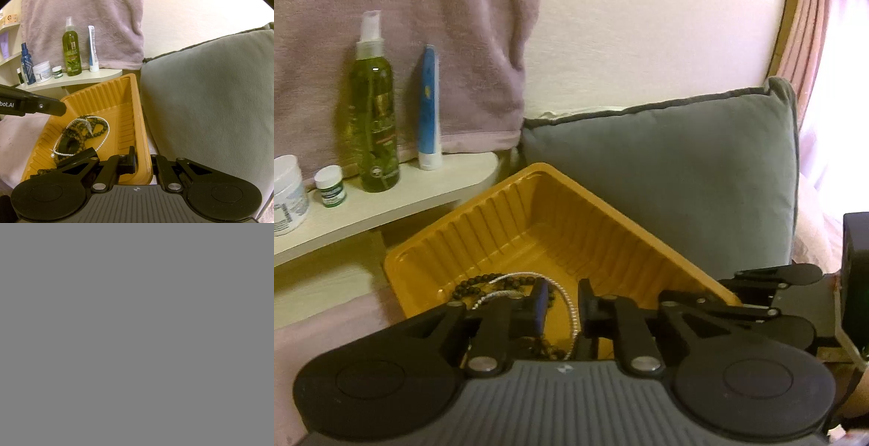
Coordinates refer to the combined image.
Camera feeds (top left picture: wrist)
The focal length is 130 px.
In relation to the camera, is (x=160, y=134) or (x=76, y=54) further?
(x=76, y=54)

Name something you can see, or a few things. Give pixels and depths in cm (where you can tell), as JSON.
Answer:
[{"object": "dark bead necklace", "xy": [98, 128]}, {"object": "silver beaded chain", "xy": [109, 129]}, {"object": "small green-labelled jar", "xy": [57, 71], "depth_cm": 31.3}, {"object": "dark blue bottle", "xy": [26, 65]}, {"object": "small white pearl", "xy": [52, 155], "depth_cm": 18.2}, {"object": "white tub", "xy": [42, 71], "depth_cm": 29.1}]

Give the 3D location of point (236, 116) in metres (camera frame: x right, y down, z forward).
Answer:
(0.116, -0.001, 0.119)

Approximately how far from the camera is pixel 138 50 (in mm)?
340

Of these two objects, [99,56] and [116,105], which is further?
[99,56]

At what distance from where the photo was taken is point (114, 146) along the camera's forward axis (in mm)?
204

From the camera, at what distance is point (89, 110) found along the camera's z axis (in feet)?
0.98

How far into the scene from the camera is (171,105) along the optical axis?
0.20 meters

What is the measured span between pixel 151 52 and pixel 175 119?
29.3cm

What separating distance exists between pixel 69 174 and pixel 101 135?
0.568 feet

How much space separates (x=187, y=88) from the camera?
0.588 feet

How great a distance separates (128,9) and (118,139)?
0.33 m

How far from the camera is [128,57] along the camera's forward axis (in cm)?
35.1

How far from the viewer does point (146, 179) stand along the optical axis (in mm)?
90

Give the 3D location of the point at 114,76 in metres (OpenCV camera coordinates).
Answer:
(-0.064, -0.108, 0.326)

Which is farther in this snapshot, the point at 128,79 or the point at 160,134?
the point at 128,79

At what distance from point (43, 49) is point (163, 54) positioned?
1.238ft

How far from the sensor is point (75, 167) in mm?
72
